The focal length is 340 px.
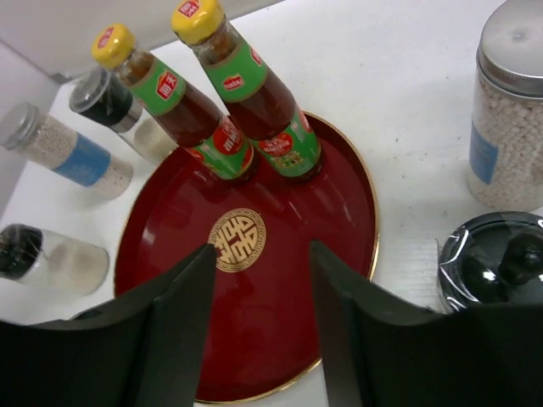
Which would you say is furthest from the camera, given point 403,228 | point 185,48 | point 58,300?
point 185,48

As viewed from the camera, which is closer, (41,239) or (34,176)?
(41,239)

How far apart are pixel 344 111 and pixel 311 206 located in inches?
4.47

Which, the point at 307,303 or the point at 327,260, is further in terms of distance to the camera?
the point at 307,303

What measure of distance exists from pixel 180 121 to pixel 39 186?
458 millimetres

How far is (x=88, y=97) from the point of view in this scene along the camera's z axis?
0.348 metres

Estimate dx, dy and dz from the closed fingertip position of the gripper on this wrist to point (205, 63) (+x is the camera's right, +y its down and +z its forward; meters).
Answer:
(-0.039, -0.114, 0.070)

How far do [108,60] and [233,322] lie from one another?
242mm

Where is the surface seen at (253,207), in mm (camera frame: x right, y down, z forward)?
(-21, 1, 360)

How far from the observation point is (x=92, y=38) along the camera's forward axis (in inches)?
25.50

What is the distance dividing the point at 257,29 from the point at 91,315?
0.502 metres

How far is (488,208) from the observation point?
0.262 metres

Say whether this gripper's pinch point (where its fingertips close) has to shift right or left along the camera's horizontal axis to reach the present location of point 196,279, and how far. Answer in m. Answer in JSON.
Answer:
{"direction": "left", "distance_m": 0.021}

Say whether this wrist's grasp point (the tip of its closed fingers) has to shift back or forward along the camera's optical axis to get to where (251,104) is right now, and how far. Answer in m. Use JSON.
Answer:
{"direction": "forward", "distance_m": 0.096}

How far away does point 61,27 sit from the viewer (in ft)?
2.059

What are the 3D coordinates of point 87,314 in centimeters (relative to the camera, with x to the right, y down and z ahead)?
(-4.2, 2.4, 7.4)

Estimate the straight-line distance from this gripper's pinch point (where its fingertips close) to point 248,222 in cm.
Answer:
20.7

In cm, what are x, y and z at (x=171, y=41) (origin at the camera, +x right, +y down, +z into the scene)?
(-18.2, -29.7, 59.6)

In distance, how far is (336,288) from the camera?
0.293ft

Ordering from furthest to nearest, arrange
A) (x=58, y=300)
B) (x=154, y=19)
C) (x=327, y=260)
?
(x=154, y=19)
(x=58, y=300)
(x=327, y=260)

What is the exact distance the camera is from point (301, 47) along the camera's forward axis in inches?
16.86

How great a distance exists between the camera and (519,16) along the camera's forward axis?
0.152 m

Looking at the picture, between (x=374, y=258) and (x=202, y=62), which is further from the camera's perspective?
(x=374, y=258)

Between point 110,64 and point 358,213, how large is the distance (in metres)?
0.231

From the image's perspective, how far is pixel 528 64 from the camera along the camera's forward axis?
5.63 inches

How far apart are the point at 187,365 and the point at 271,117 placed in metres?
0.199

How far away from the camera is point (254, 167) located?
0.370m
